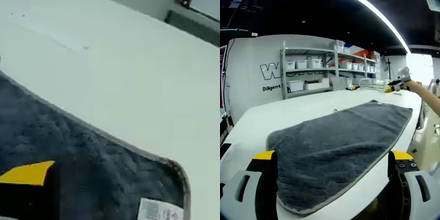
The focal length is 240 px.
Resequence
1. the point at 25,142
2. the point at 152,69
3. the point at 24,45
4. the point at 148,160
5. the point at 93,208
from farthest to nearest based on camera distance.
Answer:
the point at 152,69 → the point at 24,45 → the point at 148,160 → the point at 25,142 → the point at 93,208

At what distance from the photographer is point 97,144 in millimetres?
290

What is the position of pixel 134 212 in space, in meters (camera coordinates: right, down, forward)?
(0.021, 0.106, 0.226)

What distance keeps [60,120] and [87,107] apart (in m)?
0.059

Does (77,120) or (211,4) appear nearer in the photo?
(77,120)

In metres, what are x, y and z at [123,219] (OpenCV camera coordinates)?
(0.009, 0.109, 0.216)

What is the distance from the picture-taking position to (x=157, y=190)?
0.841 ft

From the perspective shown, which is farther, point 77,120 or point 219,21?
point 219,21

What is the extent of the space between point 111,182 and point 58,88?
178 millimetres

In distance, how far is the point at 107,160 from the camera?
0.274 m

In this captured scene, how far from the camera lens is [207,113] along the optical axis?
0.441 metres

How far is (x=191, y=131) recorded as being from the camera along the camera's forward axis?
0.378m

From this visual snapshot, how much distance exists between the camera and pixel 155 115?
1.266ft

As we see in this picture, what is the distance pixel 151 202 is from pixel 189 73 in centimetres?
42.2

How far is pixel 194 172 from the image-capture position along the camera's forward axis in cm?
30.2

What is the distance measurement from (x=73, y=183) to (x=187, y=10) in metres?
2.063

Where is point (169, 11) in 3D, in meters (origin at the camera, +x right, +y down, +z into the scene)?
(0.623, -1.045, 2.319)

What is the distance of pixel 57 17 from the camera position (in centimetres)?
61.3

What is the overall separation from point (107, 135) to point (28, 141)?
4.05 inches

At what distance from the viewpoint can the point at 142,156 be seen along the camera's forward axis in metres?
0.295

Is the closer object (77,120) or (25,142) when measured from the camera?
(25,142)

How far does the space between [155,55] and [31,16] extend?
0.348 metres

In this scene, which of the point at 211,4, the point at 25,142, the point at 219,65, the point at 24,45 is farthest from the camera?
the point at 211,4
